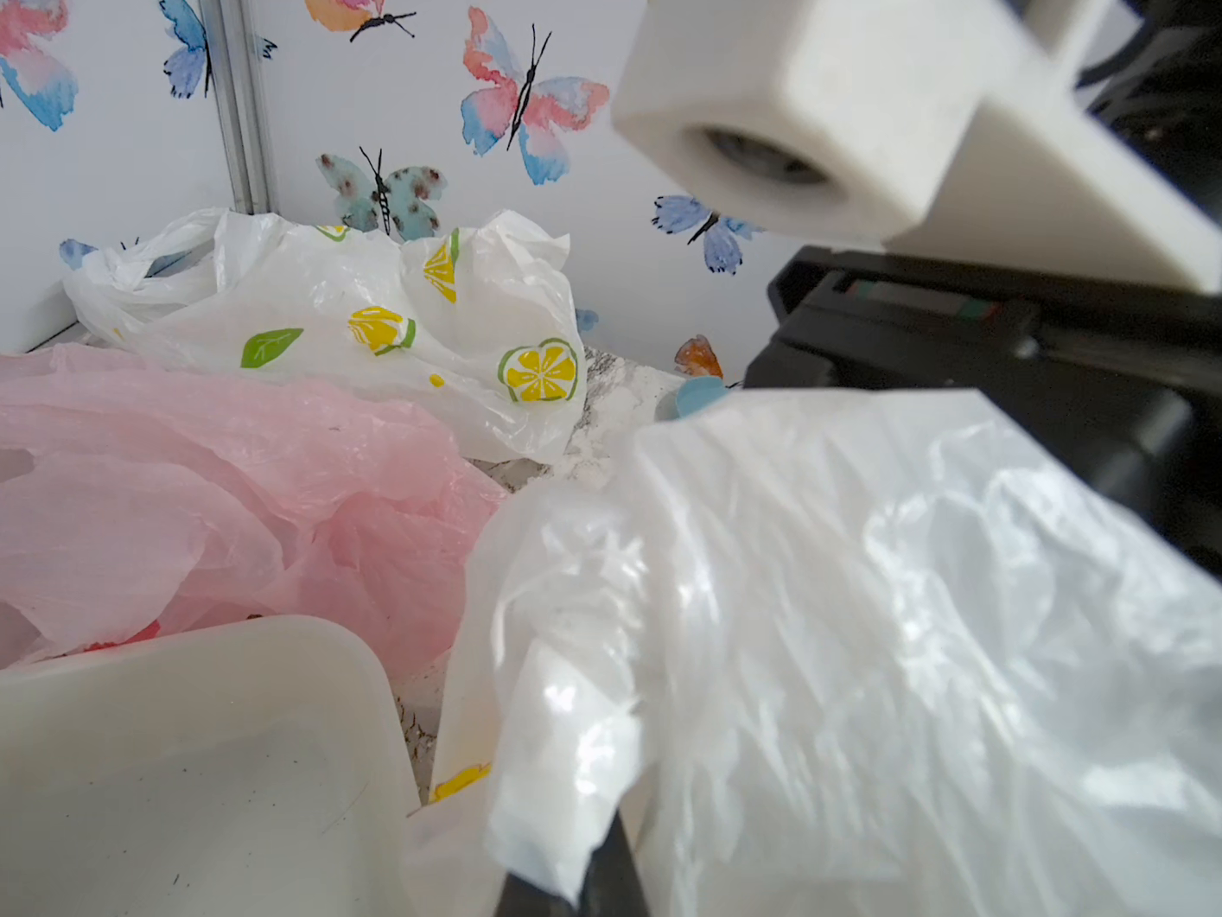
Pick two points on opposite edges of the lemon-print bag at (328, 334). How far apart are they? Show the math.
Actual size ≈ 36.4 cm
Edge pixels: (95, 333), (578, 337)
Size in the image = √((578 − 95)² + (337 − 333)²) = 483 px
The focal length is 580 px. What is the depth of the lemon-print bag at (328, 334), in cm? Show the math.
Depth = focal length × actual size / size in the image = 580 × 36.4 / 483 = 43.7 cm
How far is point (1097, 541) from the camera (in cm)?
6.8
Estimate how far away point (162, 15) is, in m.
0.519
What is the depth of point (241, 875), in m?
0.270
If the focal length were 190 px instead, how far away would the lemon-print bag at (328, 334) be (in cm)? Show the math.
Depth = focal length × actual size / size in the image = 190 × 36.4 / 483 = 14.3 cm
